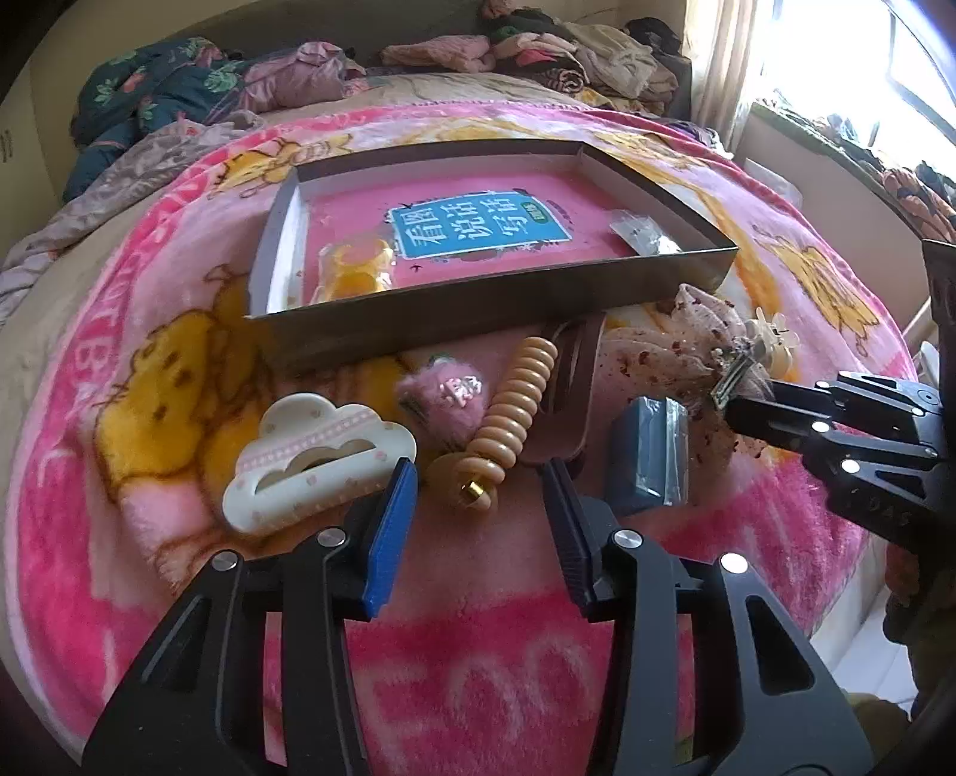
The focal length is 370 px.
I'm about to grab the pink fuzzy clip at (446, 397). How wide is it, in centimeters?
Close to 3.0 centimeters.

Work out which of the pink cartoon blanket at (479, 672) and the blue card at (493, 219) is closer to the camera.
It's the pink cartoon blanket.

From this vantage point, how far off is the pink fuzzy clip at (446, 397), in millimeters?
131 millimeters or so.

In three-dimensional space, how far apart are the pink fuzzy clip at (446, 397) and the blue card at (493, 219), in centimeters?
Just about 17.9 centimeters.

